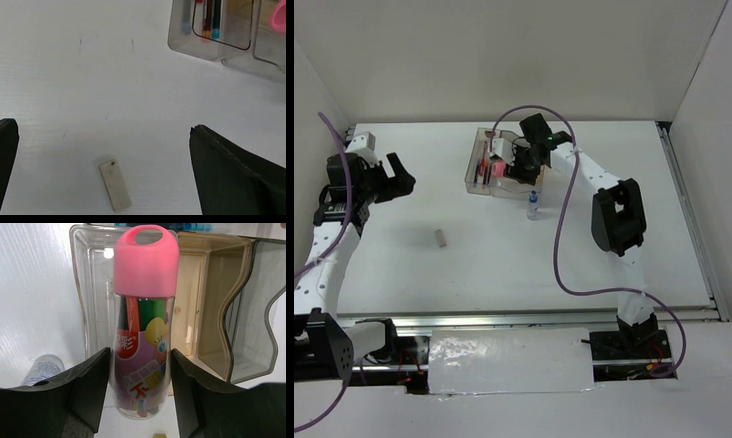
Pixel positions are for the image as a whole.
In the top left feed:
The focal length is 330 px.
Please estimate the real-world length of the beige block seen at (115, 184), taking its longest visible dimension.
60 millimetres
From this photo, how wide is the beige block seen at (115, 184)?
23 millimetres
